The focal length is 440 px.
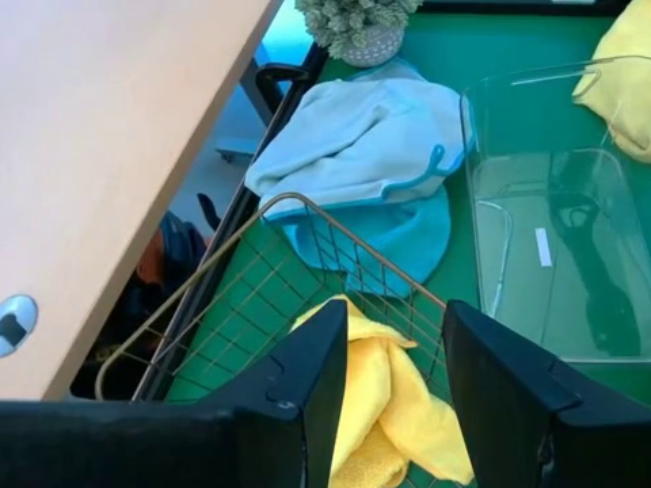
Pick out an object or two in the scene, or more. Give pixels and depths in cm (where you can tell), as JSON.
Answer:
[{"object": "wire basket", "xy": [303, 258]}, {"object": "yellow towel", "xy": [376, 399], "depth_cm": 33.8}]

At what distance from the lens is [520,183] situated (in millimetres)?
449

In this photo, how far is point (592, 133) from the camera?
450mm

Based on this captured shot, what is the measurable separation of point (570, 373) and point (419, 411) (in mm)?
304

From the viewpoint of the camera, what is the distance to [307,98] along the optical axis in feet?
1.76

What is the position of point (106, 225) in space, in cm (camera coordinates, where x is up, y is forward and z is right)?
(2.3, 56.3, -27.4)

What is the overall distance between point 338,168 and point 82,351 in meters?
0.35

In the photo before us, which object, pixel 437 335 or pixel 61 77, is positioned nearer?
pixel 437 335

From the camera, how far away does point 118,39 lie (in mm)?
746

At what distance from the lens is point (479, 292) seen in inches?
16.07

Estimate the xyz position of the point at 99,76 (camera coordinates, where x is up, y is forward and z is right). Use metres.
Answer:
(0.266, 0.714, -0.358)

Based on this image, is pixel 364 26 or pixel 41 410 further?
pixel 364 26

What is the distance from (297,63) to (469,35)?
0.24 metres

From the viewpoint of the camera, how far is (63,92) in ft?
2.37

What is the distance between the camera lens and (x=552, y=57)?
0.51 m

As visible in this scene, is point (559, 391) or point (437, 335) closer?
point (559, 391)

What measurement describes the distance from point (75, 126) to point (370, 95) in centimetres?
45.6

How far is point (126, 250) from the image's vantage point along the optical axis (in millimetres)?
538
